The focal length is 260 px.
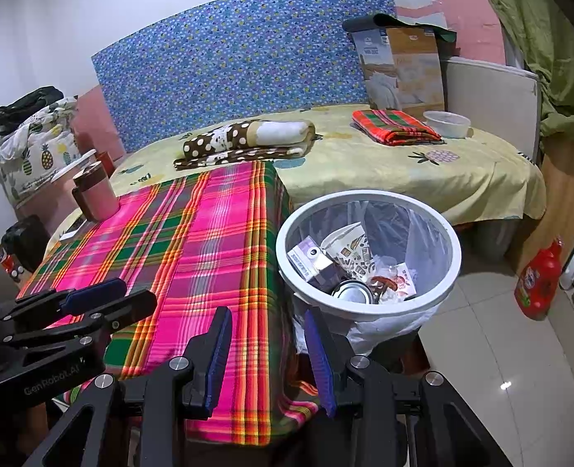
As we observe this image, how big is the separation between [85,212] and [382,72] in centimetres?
132.6

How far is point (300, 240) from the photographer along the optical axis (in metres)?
0.374

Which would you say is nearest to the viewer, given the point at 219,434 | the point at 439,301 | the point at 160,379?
the point at 160,379

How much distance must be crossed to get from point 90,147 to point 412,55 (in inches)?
80.13

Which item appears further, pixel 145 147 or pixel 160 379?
pixel 145 147

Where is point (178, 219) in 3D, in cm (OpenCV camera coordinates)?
(-19.6, -2.7, 43.3)

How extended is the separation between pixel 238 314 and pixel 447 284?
0.723 feet

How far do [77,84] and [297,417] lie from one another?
6.705 ft

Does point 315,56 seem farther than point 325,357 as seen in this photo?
Yes

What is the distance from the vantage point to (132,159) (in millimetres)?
1260

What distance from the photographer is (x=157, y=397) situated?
0.054 meters

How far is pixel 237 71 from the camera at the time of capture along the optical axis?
1.254 metres

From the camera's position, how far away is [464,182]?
60.1 cm

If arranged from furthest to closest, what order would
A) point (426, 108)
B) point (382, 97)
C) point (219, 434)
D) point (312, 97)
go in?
1. point (312, 97)
2. point (382, 97)
3. point (426, 108)
4. point (219, 434)

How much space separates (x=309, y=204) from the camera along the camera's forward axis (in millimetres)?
389

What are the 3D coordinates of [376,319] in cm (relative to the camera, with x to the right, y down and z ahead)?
(8.4, 7.7, 21.7)

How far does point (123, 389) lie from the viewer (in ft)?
0.193

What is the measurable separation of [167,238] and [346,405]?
1.284ft

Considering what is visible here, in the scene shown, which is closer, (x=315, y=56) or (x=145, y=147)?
(x=315, y=56)

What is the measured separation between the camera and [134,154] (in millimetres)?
1337

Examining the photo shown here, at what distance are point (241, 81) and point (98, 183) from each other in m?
1.141

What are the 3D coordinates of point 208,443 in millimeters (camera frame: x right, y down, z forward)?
(-58, 164, 143)

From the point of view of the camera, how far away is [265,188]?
0.475m
